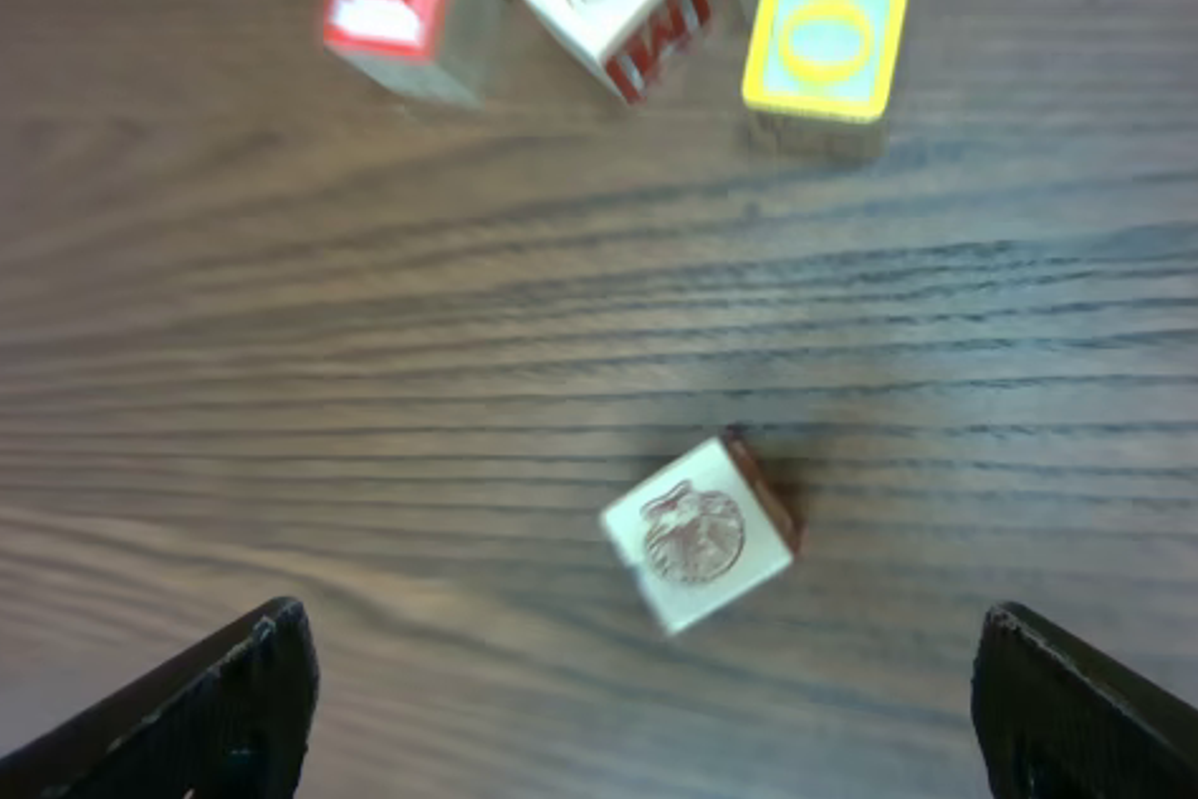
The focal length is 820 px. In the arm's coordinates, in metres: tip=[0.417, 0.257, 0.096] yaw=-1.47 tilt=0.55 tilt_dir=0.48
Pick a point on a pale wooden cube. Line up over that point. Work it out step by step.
Pale wooden cube: at (701, 529)
Spot straight below the gripper: (720, 546)
Offset right in the image ≈ -0.004 m
Offset up in the image ≈ 0.003 m
Image right, in the arm's axes = (cos(yaw), sin(yaw)) = (cos(-1.47), sin(-1.47)) = (0.101, -0.995)
Image up, in the arm's axes = (-sin(yaw), cos(yaw)) = (0.995, 0.101)
Move = offset right × image right + offset up × image up = -0.004 × (0.101, -0.995) + 0.003 × (0.995, 0.101) = (0.003, 0.004) m
Goal = tip + move = (0.417, 0.257) + (0.003, 0.004) = (0.420, 0.261) m
Distance to move = √(0.003² + 0.004²) = 0.005 m
Lined up before the move (within 0.02 m)? 0.005 < 0.02, so yes
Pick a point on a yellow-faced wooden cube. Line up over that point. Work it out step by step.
Yellow-faced wooden cube: at (830, 21)
Spot straight below the gripper: (720, 546)
Offset right in the image ≈ 0.024 m
Offset up in the image ≈ 0.107 m
Image right, in the arm's axes = (cos(yaw), sin(yaw)) = (cos(-1.47), sin(-1.47)) = (0.101, -0.995)
Image up, in the arm's axes = (-sin(yaw), cos(yaw)) = (0.995, 0.101)
Move = offset right × image right + offset up × image up = 0.024 × (0.101, -0.995) + 0.107 × (0.995, 0.101) = (0.109, -0.013) m
Goal = tip + move = (0.417, 0.257) + (0.109, -0.013) = (0.526, 0.244) m
Distance to move = √(0.109² + (-0.013)²) = 0.110 m
Lined up before the move (within 0.02 m)? 0.110 ≥ 0.02, so no
